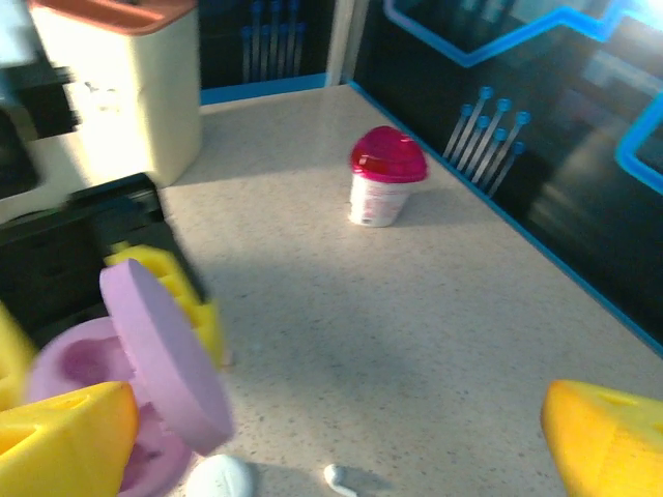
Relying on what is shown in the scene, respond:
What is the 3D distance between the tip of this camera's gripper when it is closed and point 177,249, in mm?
95

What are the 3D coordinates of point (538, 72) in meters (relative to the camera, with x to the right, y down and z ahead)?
(0.277, -0.243, 0.542)

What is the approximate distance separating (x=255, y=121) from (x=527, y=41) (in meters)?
0.42

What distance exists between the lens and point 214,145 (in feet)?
2.04

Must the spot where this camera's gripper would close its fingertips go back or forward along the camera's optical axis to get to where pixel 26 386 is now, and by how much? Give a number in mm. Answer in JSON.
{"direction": "forward", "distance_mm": 27}

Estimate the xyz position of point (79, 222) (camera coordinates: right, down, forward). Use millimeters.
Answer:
(-97, -12, 154)

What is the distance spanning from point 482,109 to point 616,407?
638 mm

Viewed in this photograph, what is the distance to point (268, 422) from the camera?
364 mm

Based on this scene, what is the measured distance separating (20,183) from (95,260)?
47 mm

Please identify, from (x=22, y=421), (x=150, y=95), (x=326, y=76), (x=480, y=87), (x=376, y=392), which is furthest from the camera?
(x=326, y=76)

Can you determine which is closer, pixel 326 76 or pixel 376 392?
pixel 376 392

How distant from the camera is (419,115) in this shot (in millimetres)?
747

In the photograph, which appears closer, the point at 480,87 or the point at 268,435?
the point at 268,435

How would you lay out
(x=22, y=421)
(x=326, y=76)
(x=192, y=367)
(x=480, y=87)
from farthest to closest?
(x=326, y=76), (x=480, y=87), (x=192, y=367), (x=22, y=421)

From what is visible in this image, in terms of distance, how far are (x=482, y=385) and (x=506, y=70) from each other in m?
0.44

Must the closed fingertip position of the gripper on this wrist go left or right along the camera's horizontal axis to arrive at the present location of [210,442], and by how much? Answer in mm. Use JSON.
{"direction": "left", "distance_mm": 31}

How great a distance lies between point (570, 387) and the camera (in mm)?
84

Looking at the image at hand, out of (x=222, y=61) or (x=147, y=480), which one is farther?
(x=222, y=61)

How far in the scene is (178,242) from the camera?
0.16 metres

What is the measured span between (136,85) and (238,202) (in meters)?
0.18

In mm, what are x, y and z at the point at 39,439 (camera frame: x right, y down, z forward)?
(-48, 31, 66)

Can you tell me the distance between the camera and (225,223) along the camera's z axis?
518 mm

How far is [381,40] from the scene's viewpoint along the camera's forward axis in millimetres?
769

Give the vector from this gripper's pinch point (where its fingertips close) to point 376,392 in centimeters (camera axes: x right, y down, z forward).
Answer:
(4.2, 10.4, 30.6)

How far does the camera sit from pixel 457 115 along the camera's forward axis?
26.58 inches

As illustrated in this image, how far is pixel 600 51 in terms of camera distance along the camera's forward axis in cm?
47.5

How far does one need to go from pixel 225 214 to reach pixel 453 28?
1.504 ft
